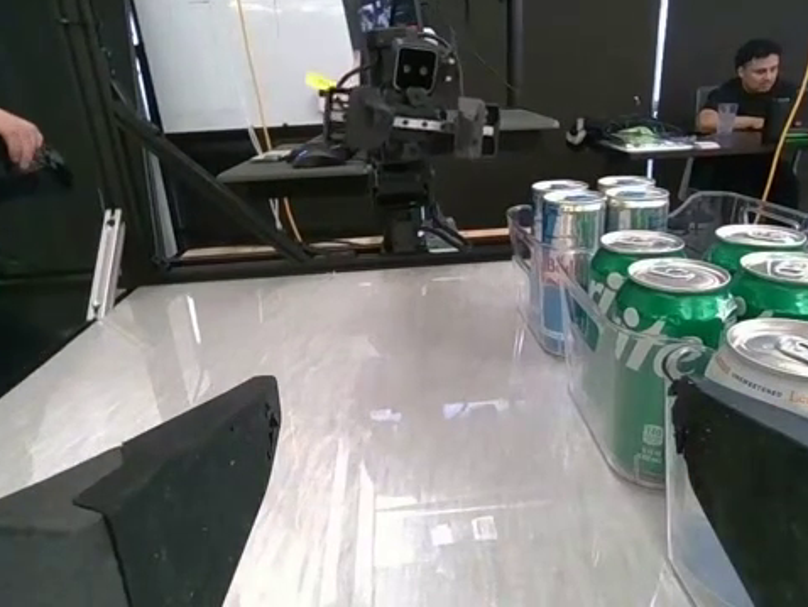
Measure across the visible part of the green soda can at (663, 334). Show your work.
Real size ~ 13.5 cm
Edge pixels: (610, 460), (695, 261)
Size in pixels = sqrt((695 - 610)**2 + (460 - 261)**2) = 216 px
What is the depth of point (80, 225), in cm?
75.4
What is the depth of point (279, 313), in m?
0.649
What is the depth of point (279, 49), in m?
2.940
